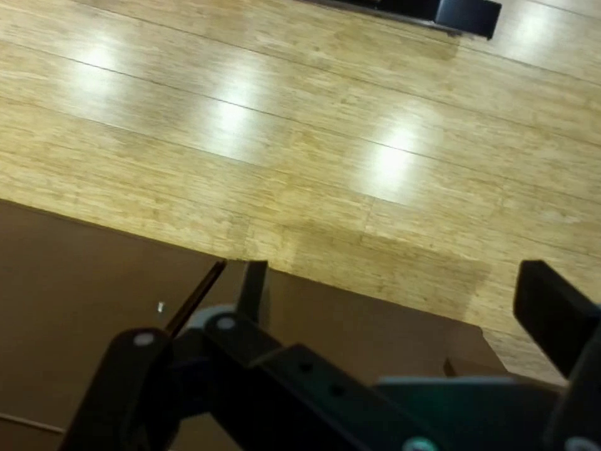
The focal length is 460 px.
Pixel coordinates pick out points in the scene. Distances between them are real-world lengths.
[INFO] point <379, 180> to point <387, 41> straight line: 0.35 metres
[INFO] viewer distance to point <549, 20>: 1.11 metres
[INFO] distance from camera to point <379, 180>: 1.23 metres
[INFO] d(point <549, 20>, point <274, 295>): 0.95 metres
